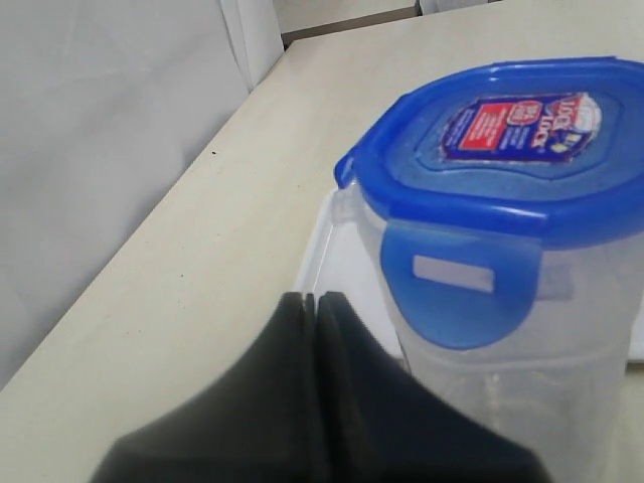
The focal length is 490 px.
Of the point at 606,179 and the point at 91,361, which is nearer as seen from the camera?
the point at 606,179

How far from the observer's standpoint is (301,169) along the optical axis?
1.690 ft

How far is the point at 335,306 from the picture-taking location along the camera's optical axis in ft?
0.354

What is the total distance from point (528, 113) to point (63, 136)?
42.1 centimetres

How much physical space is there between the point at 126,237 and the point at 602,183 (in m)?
0.473

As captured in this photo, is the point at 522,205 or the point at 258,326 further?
the point at 258,326

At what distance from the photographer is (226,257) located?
0.422m

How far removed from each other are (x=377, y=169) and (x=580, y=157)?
1.83 inches

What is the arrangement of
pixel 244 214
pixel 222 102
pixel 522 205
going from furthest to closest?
pixel 222 102, pixel 244 214, pixel 522 205

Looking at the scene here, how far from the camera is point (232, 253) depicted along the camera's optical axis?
42.4cm

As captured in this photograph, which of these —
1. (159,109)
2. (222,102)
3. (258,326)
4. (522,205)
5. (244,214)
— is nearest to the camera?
(522,205)

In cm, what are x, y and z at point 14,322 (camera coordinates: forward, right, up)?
(38.7, -23.6, -8.0)

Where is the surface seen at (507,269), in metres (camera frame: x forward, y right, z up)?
(0.103, 0.039, -0.010)

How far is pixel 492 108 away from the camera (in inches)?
5.48

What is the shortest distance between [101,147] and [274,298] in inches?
9.73

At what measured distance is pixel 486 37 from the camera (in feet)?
2.209

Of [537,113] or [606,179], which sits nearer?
[606,179]

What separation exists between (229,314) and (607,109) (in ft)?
0.954

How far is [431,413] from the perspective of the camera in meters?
0.068

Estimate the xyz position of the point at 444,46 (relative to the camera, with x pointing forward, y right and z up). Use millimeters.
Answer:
(687, 171, 237)

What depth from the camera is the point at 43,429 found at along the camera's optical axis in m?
0.320

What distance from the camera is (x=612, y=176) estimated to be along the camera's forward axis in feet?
0.340
